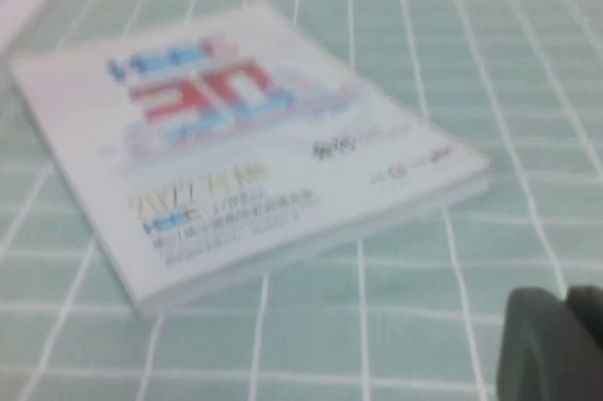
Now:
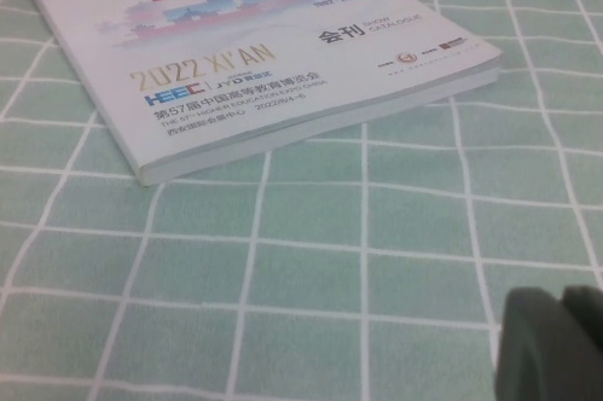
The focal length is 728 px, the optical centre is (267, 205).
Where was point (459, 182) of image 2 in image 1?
[457, 302]
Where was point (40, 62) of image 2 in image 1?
[40, 190]
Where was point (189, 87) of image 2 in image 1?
[186, 213]
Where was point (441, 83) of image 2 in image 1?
[433, 196]
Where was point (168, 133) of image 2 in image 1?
[166, 262]
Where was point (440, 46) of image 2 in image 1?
[430, 157]
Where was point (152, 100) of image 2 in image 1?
[150, 228]
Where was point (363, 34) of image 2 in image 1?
[353, 149]
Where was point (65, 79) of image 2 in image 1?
[65, 206]
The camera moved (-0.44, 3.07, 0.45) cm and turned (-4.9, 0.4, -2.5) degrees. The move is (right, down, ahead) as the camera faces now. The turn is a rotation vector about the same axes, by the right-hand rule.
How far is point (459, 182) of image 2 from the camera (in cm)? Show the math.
In image 1: (457, 302)
Lens distortion: small
With the camera's turn undone = (457, 302) rotated by (4.9, -0.4, 2.5) degrees = (447, 247)
Shift in y = 247 − 182 = 65 px
Pixels from centre = 247 − 205 = 42 px
Depth = (focal length × move down − pixels from centre × move ahead) ÷ shift = (728 × 3.07 − 42 × 0.45) ÷ 65 = (2234.96 − 18.9) ÷ 65 = 2216.06 ÷ 65 = 34.1 cm
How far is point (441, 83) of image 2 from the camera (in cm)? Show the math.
In image 1: (433, 196)
Lens distortion: small
With the camera's turn undone = (433, 196) rotated by (4.9, -0.4, 2.5) degrees = (430, 141)
Shift in y = 141 − 83 = 58 px
Pixels from centre = 141 − 205 = -64 px
Depth = (focal length × move down − pixels from centre × move ahead) ÷ shift = (728 × 3.07 − (-64) × 0.45) ÷ 58 = (2234.96 − (-28.8)) ÷ 58 = 2263.76 ÷ 58 = 39.0 cm
